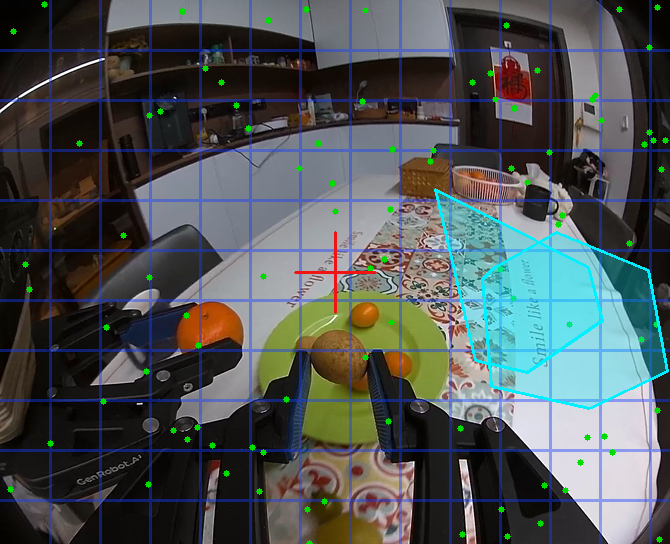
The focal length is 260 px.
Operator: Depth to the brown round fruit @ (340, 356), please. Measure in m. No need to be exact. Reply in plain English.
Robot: 0.1 m from the camera.
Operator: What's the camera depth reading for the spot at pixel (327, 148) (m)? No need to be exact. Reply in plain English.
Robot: I'd say 1.6 m.
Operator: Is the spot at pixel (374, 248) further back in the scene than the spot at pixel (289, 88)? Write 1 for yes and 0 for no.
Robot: 0
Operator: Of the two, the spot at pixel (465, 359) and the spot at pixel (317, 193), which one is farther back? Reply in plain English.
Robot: The spot at pixel (317, 193) is further away.
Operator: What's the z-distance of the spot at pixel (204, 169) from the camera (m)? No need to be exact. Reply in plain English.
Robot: That's 0.9 m.
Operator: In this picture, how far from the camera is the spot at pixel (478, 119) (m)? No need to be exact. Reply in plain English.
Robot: I'd estimate 1.5 m.
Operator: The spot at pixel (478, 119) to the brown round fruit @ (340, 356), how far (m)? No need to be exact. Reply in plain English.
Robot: Estimated: 2.3 m.
